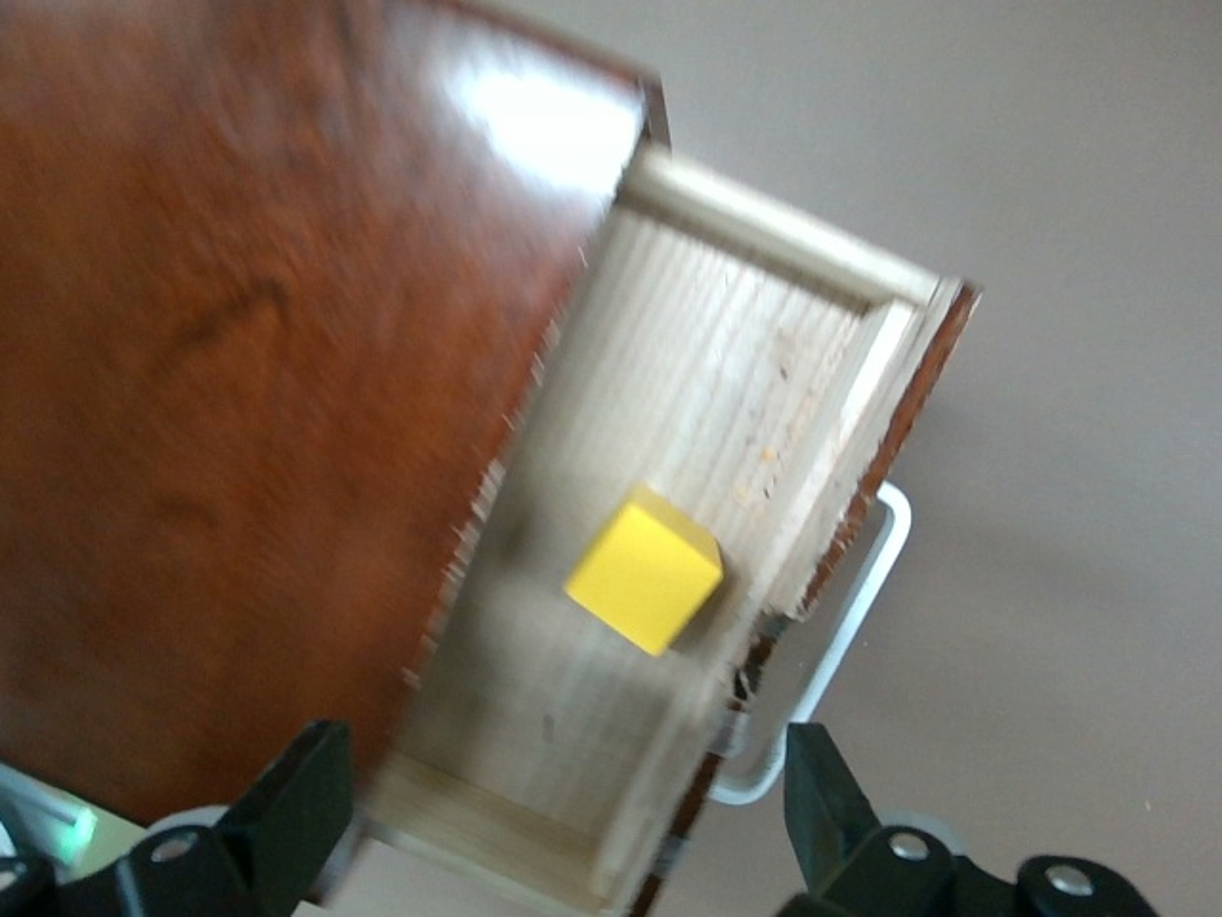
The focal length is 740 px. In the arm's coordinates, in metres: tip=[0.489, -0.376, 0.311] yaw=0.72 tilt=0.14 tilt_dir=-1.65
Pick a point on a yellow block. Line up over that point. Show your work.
Yellow block: pixel (646, 574)
Going straight down, the gripper lands at: (627, 551)
Offset right in the image ≈ 0.007 m
Offset up in the image ≈ -0.010 m
Image right, in the arm's axes = (cos(yaw), sin(yaw)) = (cos(0.72), sin(0.72)) = (0.752, 0.659)
Image up, in the arm's axes = (-sin(yaw), cos(yaw)) = (-0.659, 0.752)
Move = offset right × image right + offset up × image up = 0.007 × (0.752, 0.659) + (-0.010) × (-0.659, 0.752) = (0.012, -0.003) m
New position = tip + move = (0.489, -0.376) + (0.012, -0.003) = (0.501, -0.379) m
Distance to move = √(0.012² + (-0.003)²) = 0.012 m
Lined up to begin with (within 0.02 m)? 0.012 < 0.02, so yes
